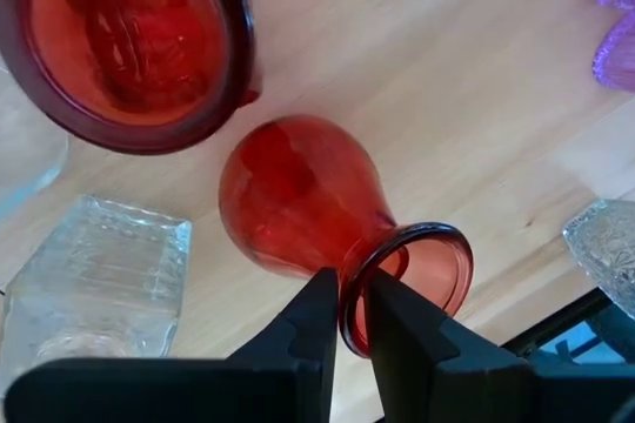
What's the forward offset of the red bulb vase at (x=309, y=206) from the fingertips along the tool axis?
2.5 cm

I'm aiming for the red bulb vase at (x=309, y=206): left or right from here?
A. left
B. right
A

